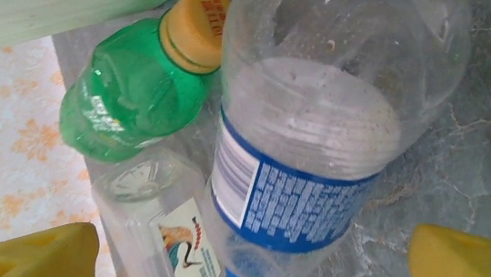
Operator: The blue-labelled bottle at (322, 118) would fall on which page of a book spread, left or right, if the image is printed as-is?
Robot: right
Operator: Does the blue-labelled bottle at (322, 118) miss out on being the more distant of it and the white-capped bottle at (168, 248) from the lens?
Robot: yes
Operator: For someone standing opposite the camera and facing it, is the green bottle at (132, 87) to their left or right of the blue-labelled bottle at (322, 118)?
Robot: right
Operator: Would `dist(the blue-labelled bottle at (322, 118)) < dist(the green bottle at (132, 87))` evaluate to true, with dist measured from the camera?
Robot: yes
